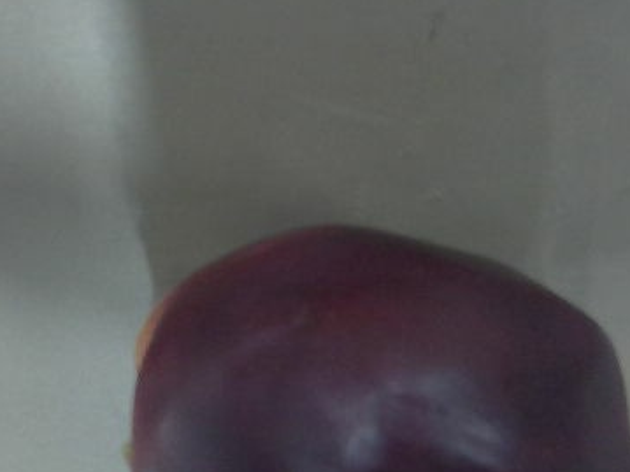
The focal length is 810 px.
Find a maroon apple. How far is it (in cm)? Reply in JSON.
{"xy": [379, 423], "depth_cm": 12.9}
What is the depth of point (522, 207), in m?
0.17
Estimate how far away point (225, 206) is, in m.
0.16
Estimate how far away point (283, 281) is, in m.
0.14
